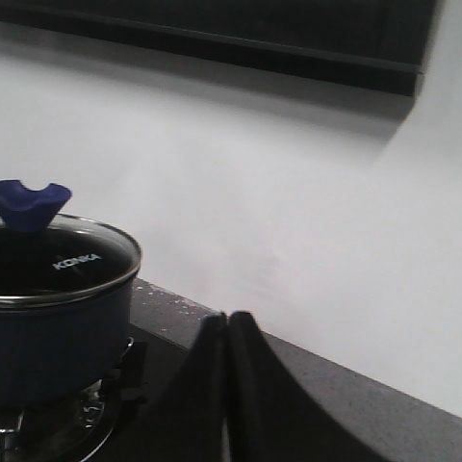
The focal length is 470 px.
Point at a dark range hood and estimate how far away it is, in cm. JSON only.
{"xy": [367, 43], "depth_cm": 40.0}
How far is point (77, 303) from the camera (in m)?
0.310
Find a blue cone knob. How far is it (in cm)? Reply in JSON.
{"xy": [27, 211], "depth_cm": 33.1}
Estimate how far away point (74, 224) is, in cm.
39.0
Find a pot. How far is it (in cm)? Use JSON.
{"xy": [25, 300], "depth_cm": 29.1}
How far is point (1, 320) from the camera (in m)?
0.292
